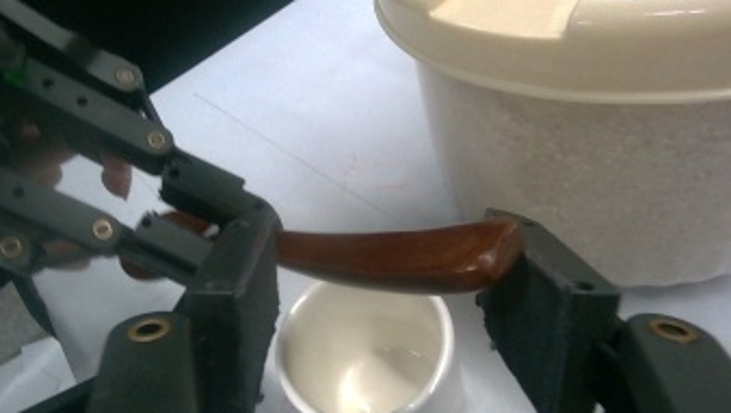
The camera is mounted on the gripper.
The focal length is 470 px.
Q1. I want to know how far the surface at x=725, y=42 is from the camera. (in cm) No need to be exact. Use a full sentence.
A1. The surface at x=725, y=42 lies at roughly 11 centimeters from the camera.

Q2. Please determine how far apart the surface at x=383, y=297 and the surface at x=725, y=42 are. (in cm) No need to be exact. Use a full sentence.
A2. distance from the surface at x=383, y=297 to the surface at x=725, y=42 is roughly 13 centimeters

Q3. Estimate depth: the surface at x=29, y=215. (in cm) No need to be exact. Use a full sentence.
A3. The surface at x=29, y=215 sits 12 centimeters from the camera.

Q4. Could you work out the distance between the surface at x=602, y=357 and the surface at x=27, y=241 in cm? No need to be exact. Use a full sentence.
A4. The surface at x=27, y=241 lies at a distance from the surface at x=602, y=357 of about 14 centimeters.

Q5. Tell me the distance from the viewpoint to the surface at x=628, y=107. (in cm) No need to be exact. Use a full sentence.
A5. The distance from the camera to the surface at x=628, y=107 is 14 centimeters.

